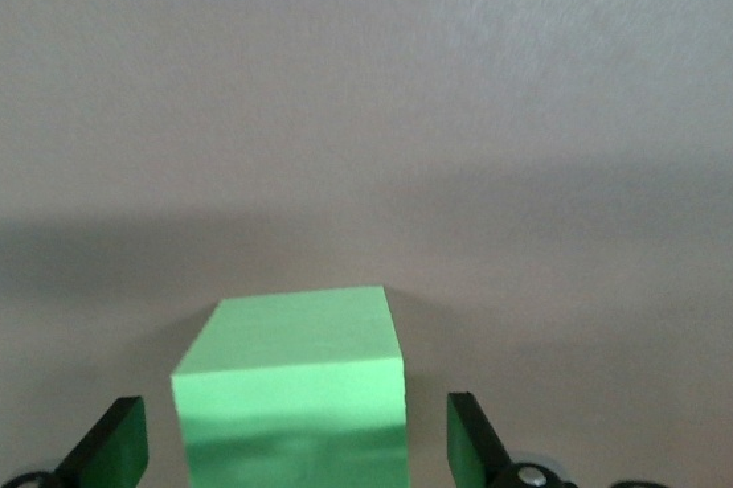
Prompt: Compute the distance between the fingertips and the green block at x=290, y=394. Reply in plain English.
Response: That's about 3.9 cm.

